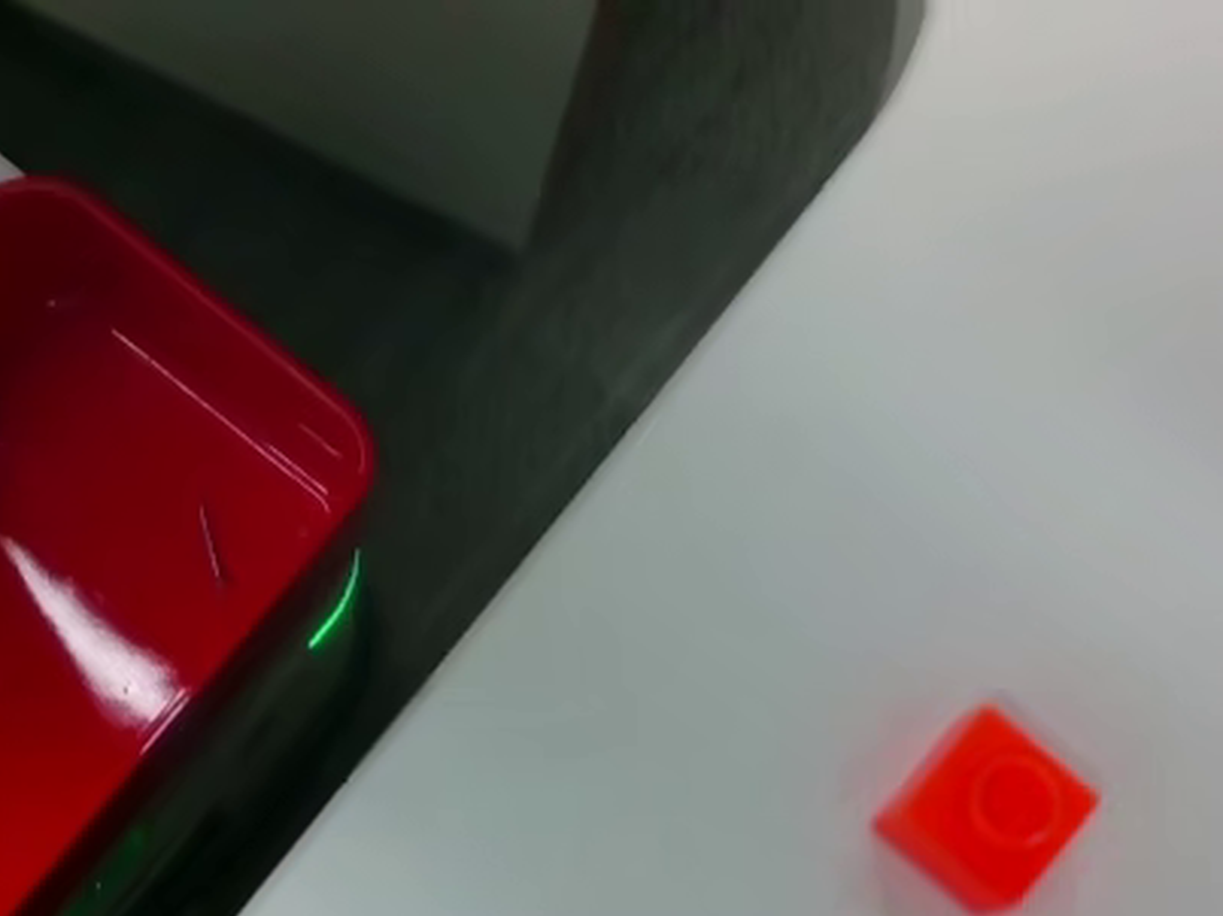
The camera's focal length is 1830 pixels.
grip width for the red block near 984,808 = 1.6 centimeters
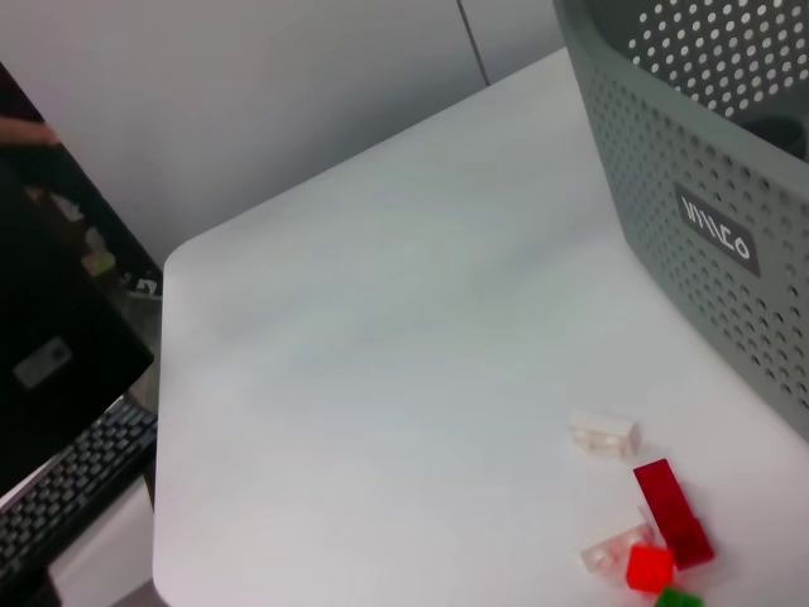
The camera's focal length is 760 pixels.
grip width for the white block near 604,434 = 1.8 centimeters
